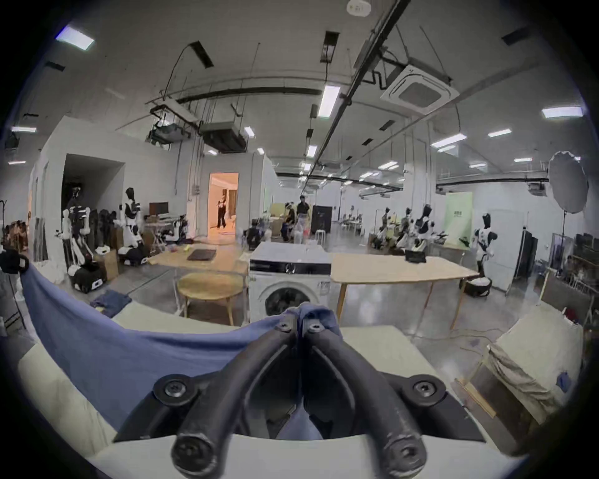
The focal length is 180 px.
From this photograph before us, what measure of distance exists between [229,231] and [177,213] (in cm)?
207.5

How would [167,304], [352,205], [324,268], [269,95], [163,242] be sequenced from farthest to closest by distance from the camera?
[352,205] > [269,95] > [163,242] > [167,304] > [324,268]

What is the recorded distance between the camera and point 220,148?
499.5cm

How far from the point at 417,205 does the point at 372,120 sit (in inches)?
154.26

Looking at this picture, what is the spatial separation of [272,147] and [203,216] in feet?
16.155

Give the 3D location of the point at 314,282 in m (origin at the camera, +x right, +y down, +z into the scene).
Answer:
(0.107, 0.300, 1.220)

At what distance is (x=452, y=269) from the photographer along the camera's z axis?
1445 mm

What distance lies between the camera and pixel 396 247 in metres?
4.643

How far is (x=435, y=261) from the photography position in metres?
1.788

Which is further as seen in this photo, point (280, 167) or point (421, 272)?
point (280, 167)

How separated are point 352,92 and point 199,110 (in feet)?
15.731

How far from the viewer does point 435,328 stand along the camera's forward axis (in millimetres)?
1531

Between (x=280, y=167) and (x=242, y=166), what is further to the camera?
(x=280, y=167)

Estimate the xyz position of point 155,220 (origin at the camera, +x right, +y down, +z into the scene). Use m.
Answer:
(-3.899, -0.534, 3.778)

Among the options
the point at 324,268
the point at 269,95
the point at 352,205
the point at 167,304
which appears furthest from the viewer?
the point at 352,205

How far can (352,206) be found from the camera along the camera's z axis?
7482mm

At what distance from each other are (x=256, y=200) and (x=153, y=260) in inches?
194.52

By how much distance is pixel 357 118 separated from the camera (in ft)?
19.385

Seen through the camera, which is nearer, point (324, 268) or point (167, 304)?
point (324, 268)

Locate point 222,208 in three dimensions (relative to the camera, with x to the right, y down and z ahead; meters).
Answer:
(-2.885, -1.178, 6.241)

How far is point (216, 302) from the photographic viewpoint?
1.945 metres

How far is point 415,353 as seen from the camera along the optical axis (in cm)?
63.1

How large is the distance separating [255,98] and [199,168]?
3.226m
